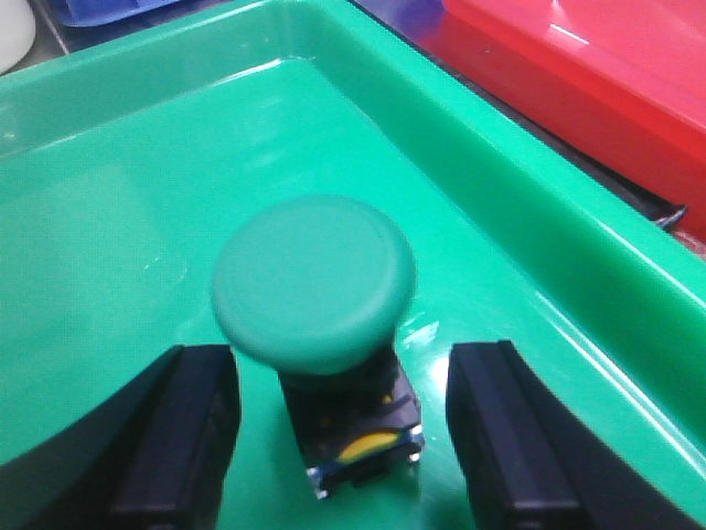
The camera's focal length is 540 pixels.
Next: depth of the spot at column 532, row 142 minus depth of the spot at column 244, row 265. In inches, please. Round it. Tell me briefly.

Around 3 inches deeper.

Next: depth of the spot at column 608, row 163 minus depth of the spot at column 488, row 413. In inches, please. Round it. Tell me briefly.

Around 5 inches deeper.

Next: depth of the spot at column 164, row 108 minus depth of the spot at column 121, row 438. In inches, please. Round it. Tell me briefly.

Around 8 inches deeper.

